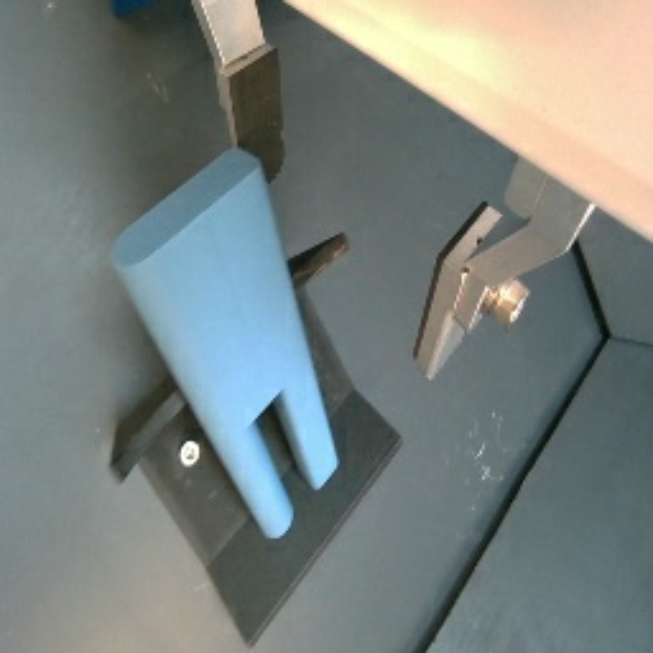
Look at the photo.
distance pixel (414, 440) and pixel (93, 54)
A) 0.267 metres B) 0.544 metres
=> A
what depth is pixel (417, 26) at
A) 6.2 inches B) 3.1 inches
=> B
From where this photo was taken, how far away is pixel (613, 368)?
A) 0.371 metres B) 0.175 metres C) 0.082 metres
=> A
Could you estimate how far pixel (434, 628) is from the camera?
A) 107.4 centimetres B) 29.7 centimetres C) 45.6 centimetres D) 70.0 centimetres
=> B
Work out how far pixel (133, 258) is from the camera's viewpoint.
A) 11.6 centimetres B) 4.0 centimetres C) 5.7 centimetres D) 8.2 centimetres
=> A
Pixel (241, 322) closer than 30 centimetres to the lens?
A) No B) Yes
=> B
